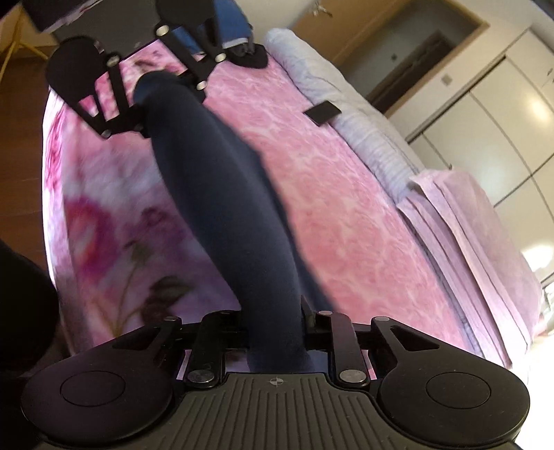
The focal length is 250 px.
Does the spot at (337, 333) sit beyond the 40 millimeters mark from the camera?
Yes.
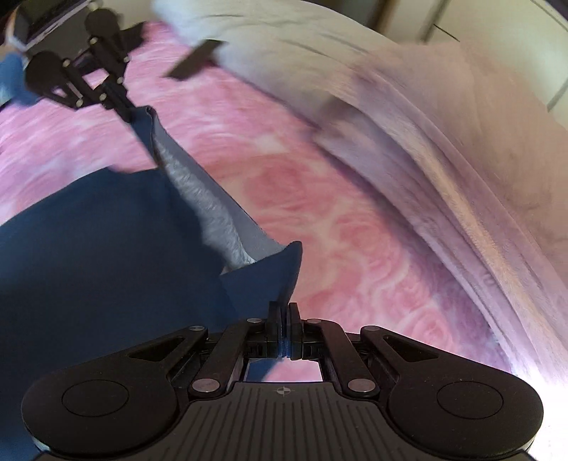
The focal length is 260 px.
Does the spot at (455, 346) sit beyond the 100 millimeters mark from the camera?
Yes.
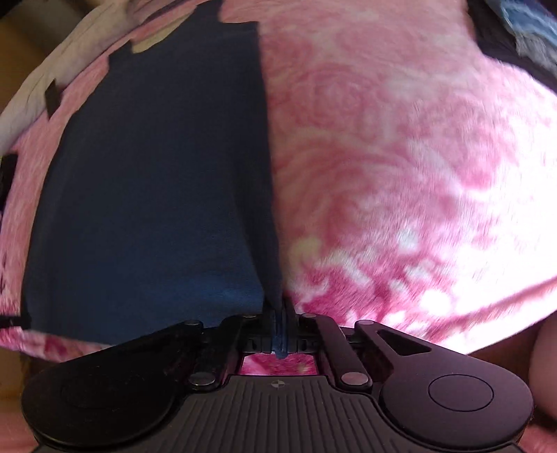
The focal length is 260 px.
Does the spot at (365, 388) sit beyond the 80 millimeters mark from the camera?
No.
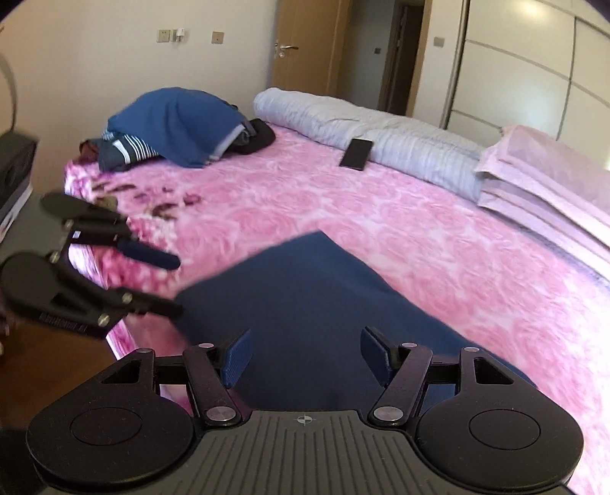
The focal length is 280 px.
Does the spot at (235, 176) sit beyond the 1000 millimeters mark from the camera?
No.
